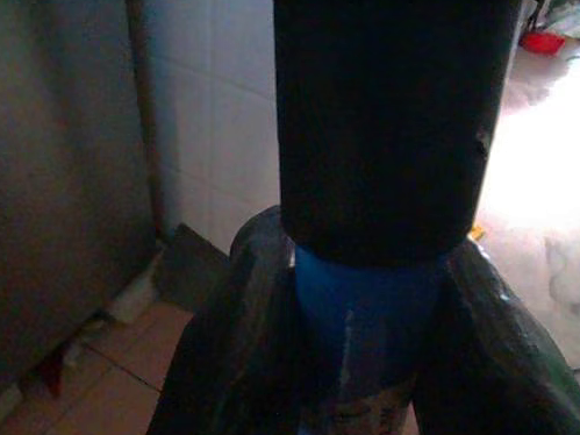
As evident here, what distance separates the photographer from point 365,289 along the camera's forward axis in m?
0.06

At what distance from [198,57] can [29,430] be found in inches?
27.63

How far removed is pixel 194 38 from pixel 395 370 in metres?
0.82

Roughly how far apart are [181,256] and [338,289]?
40.47 inches

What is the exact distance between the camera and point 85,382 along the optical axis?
0.90 metres

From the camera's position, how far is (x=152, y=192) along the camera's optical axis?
1077 millimetres

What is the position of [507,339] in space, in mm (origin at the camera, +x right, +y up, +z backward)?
(28, -16, -61)

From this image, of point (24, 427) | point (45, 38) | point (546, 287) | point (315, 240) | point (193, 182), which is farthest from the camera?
point (546, 287)

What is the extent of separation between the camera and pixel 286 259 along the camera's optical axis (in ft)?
0.24

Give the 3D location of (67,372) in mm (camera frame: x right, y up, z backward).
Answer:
(-414, -289, -910)

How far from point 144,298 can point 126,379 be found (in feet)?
0.56

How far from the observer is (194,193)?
101.5 centimetres

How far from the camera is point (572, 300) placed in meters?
1.18

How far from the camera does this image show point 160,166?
102.3 centimetres

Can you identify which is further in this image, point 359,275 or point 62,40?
point 62,40

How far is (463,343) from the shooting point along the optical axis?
64mm

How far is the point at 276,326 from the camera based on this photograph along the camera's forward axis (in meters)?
0.06

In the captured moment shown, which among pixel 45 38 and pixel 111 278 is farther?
pixel 111 278

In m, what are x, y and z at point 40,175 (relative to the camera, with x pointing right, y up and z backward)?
(-0.360, 0.062, -0.694)

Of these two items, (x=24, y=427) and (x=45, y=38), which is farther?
(x=24, y=427)

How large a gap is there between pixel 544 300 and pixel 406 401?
4.132 ft

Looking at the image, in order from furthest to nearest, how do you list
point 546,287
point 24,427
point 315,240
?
point 546,287
point 24,427
point 315,240

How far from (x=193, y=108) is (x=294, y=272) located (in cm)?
86.8
